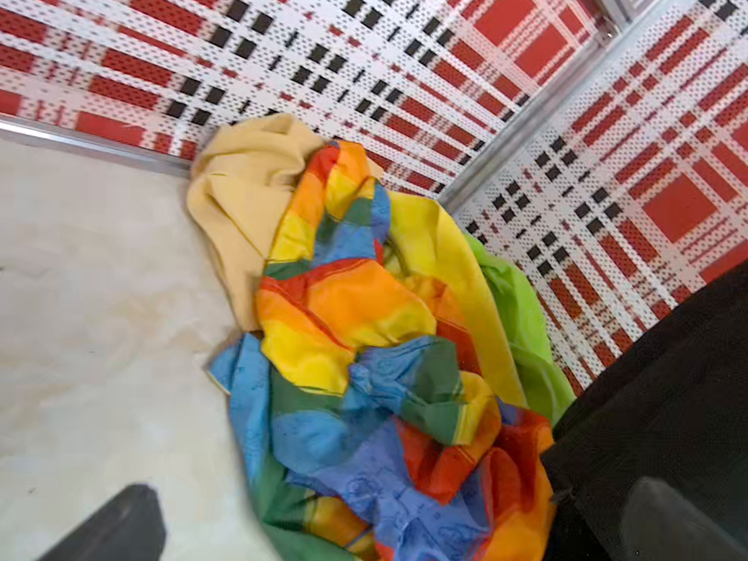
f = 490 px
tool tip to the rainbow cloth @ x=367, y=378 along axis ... 26.4 centimeters
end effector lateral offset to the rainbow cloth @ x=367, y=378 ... Left 1.8 centimeters
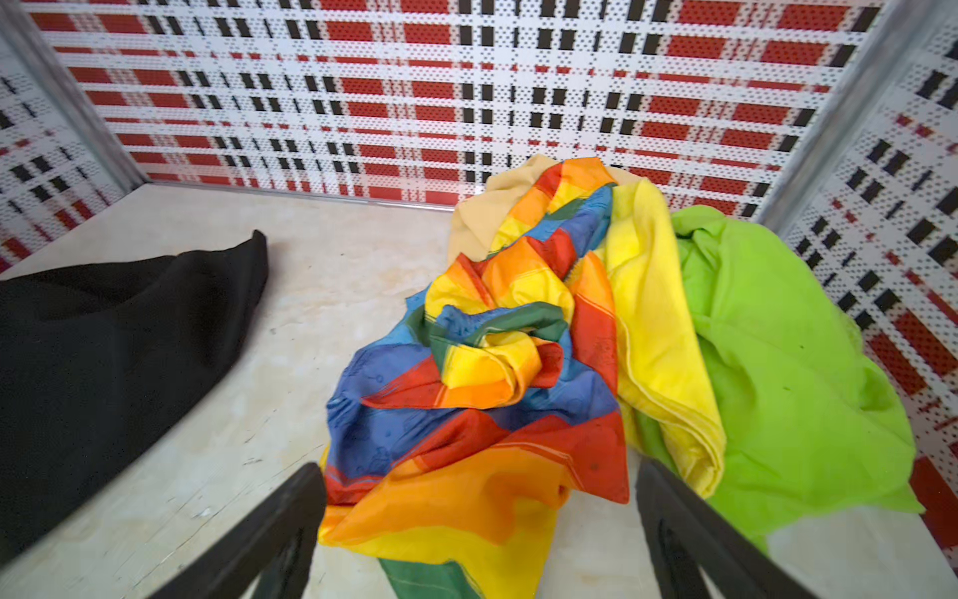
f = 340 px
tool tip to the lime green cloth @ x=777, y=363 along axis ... 13.0 centimeters
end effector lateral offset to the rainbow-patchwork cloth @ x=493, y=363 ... Right 0.9 centimeters
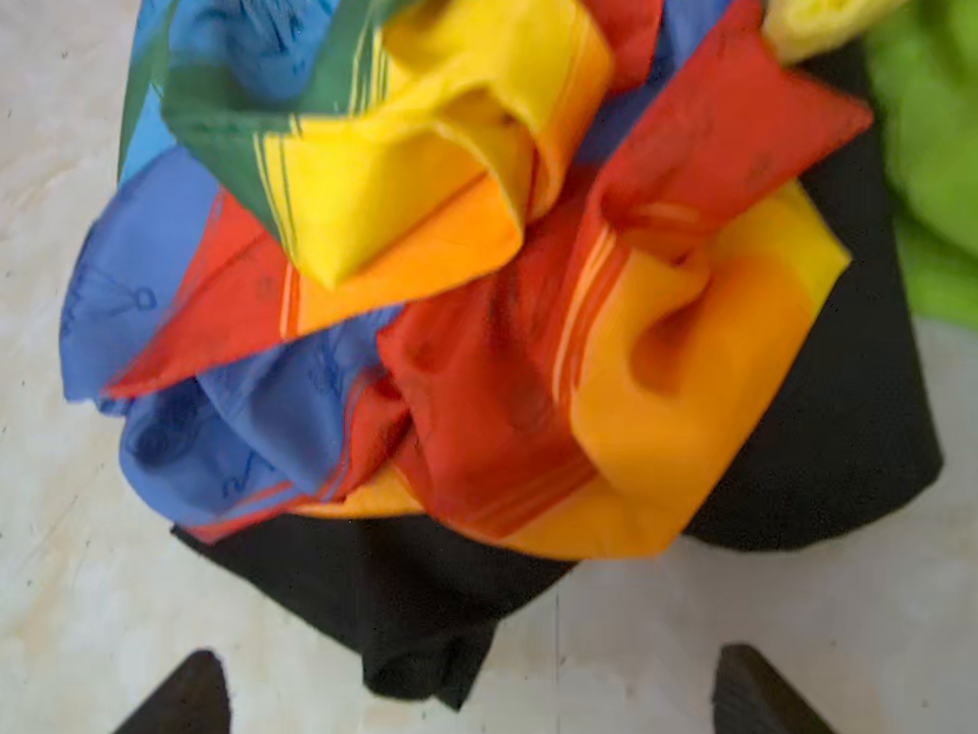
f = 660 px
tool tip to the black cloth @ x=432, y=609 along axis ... 5.6 centimeters
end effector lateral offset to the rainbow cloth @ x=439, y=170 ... Left 0.5 centimeters
